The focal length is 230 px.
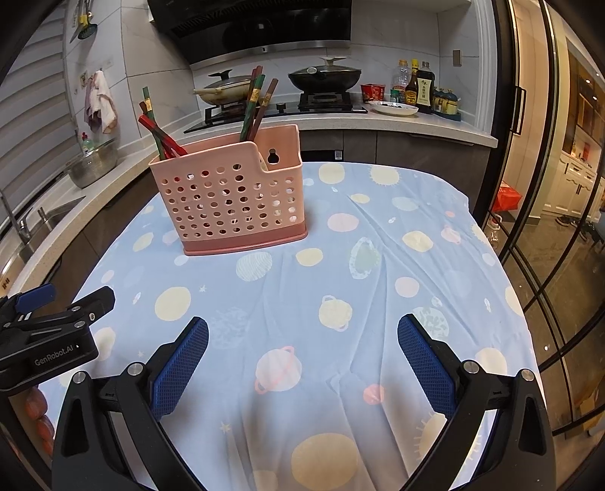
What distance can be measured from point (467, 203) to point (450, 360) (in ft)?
1.631

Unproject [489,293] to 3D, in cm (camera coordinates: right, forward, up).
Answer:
(23.5, 22.5, -5.0)

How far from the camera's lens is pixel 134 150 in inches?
29.44

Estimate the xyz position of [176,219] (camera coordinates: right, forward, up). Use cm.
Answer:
(-16.9, 27.6, 4.6)

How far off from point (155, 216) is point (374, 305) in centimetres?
43.9

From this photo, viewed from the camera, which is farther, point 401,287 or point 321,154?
point 321,154

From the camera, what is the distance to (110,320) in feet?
0.753

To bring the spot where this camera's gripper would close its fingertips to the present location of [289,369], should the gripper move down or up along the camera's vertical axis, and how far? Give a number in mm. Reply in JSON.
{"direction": "down", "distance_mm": 67}

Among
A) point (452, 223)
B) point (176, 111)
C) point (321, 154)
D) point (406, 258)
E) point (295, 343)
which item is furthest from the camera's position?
point (176, 111)

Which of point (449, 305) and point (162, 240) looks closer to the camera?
point (449, 305)

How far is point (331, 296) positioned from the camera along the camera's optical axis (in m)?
0.249

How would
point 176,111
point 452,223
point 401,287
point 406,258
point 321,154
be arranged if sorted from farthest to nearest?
point 176,111, point 321,154, point 452,223, point 406,258, point 401,287

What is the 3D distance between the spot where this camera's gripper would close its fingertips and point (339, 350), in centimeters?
9.7

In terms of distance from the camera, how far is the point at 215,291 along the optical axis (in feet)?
0.862

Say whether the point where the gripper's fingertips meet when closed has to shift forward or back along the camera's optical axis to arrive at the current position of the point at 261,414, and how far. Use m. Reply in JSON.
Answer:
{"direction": "forward", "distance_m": 0.032}

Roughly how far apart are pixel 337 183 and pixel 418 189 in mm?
163

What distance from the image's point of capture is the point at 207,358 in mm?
200

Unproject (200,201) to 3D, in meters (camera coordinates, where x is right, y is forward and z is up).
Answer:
(-0.125, 0.260, 0.063)

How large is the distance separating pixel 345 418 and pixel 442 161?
907mm

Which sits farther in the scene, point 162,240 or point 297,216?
point 162,240

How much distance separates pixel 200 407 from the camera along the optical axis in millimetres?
163

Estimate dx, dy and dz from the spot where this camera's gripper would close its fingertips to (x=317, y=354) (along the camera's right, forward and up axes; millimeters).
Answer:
(11, 73, -56)

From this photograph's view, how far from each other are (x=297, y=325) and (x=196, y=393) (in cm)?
12.3

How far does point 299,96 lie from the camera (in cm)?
108.1

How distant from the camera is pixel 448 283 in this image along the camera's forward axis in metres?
0.245

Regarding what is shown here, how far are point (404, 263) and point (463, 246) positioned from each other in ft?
0.367

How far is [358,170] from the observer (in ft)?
1.455
